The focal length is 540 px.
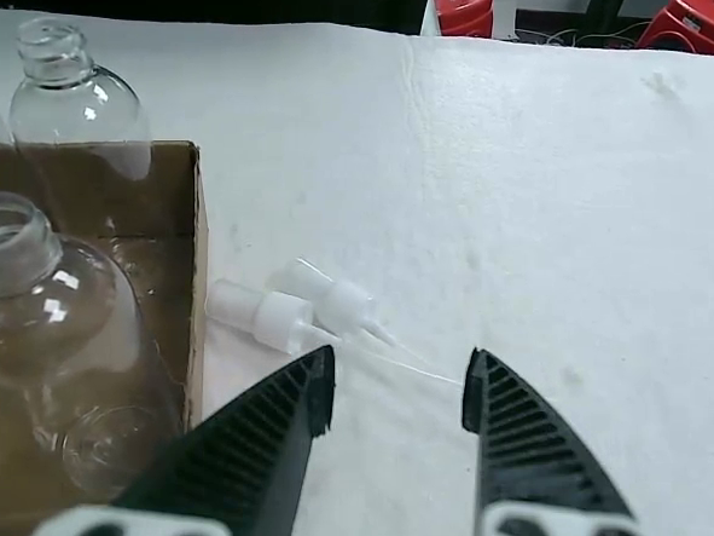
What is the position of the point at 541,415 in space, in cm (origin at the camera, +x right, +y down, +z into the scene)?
(3.6, 2.9, 10.5)

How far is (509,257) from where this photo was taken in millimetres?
295

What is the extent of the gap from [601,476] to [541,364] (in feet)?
0.56

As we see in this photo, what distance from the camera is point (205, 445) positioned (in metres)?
0.10

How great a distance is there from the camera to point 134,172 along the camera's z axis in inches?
9.54

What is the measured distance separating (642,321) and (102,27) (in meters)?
0.42

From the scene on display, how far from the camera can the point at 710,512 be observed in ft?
0.70

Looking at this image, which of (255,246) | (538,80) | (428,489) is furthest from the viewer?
(538,80)

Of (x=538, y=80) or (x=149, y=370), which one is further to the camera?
(x=538, y=80)

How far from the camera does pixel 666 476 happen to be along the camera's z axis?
22.1 cm

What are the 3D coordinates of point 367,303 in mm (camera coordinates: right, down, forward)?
(5, 17, 261)

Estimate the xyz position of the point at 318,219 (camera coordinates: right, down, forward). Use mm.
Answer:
(-21, -27, 304)

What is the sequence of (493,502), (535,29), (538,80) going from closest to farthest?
(493,502) < (538,80) < (535,29)

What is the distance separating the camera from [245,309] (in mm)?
247

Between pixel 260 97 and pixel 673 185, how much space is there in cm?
27.8

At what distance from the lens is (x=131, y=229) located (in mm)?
275

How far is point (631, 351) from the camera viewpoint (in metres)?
0.26

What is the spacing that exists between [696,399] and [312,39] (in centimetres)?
35.8

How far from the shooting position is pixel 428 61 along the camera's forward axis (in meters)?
0.42

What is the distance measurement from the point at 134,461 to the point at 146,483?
0.14 m

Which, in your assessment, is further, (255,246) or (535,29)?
(535,29)

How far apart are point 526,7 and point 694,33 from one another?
2.370 feet

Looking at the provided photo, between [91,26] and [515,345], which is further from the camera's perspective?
[91,26]
